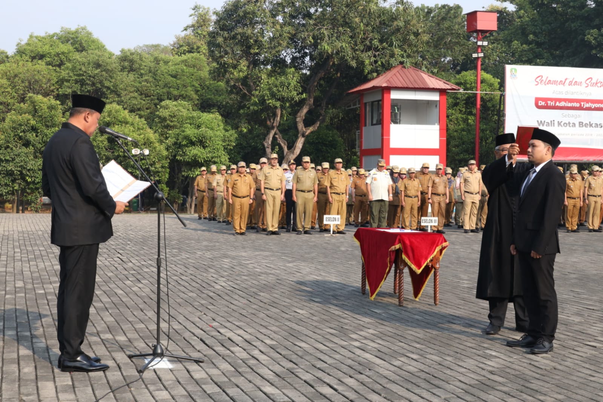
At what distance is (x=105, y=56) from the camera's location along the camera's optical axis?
47.8m

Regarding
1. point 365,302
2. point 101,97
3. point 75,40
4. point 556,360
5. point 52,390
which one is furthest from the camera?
point 75,40

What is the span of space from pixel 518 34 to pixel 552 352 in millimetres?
44769

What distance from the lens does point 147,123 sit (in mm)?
47000

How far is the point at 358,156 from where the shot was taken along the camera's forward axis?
41125 millimetres

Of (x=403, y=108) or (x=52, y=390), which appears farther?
(x=403, y=108)

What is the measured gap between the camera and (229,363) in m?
5.98

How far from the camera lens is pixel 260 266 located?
1238cm

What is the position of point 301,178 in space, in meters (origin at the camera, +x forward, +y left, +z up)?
(19.44, -0.01, 0.63)

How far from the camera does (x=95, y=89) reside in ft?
155

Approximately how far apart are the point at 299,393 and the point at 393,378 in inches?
34.0

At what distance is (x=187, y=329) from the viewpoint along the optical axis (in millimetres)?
7254

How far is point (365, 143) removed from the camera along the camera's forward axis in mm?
36469

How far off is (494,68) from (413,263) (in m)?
42.9

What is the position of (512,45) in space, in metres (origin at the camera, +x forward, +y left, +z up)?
(45.78, -13.89, 10.28)

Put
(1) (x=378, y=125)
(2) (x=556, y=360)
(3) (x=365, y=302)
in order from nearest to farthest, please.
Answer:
(2) (x=556, y=360)
(3) (x=365, y=302)
(1) (x=378, y=125)

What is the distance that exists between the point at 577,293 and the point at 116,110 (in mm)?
34116

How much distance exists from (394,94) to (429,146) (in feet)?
10.5

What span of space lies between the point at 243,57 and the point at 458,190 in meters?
19.6

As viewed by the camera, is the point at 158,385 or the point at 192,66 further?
the point at 192,66

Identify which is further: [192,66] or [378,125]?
[192,66]

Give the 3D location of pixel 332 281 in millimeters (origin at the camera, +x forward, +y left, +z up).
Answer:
(10734, -484, -1250)

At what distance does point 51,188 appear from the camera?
5.69m
